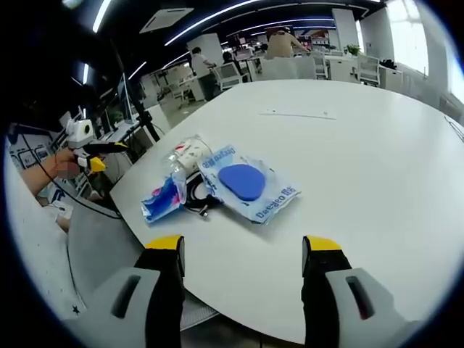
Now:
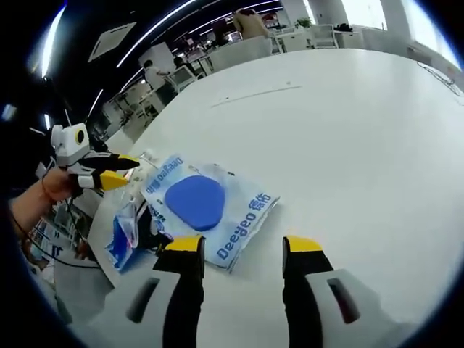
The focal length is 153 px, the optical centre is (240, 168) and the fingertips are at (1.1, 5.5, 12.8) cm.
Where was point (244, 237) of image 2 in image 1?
[276, 207]
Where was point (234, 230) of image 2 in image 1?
[270, 203]
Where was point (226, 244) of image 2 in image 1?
[263, 210]
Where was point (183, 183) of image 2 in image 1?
[235, 167]
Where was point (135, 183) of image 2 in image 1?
[190, 157]
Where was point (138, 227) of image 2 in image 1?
[187, 189]
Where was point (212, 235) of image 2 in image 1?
[253, 204]
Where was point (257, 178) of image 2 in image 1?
[288, 177]
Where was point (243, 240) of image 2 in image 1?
[276, 209]
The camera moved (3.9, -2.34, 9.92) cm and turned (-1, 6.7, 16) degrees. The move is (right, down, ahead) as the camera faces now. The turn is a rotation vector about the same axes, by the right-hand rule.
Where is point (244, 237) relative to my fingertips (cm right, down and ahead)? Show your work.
In image 1: (276, 207)
Lens distortion: too large to triangulate
Estimated depth ~ 13.7 cm
Right of the camera ~ 0.4 cm
Down from the camera ~ 6.6 cm
From the fingertips = (right, down, depth) - fingertips = (0.4, 6.6, 13.7) - (1.1, 5.5, 12.8) = (-0.7, 1.1, 0.9) cm
Between the fingers? maybe
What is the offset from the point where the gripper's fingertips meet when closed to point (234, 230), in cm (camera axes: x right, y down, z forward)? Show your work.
In image 1: (270, 203)
Lens distortion: too large to triangulate
Estimated depth ~ 14.9 cm
Right of the camera ~ -0.6 cm
Down from the camera ~ 6.4 cm
From the fingertips = (right, down, depth) - fingertips = (-0.6, 6.4, 14.9) - (1.1, 5.5, 12.8) = (-1.7, 0.9, 2.1) cm
Between the fingers? no
